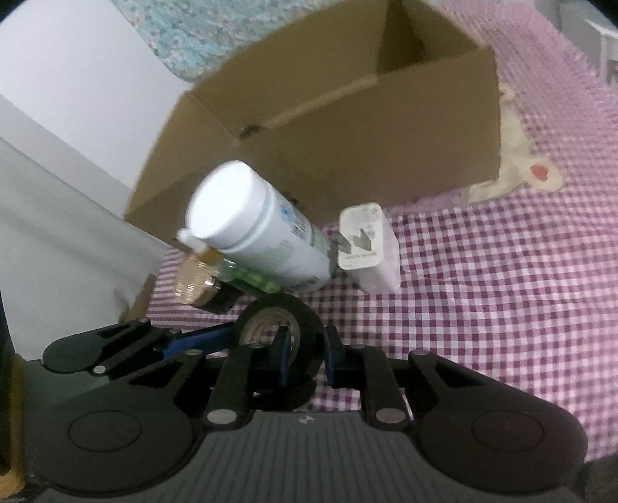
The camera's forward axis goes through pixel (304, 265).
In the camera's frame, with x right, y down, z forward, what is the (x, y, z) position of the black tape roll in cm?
(-1.9, 2.5, 15.1)

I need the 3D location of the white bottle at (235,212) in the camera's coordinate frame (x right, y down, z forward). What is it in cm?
(-3.5, -2.5, 13.8)

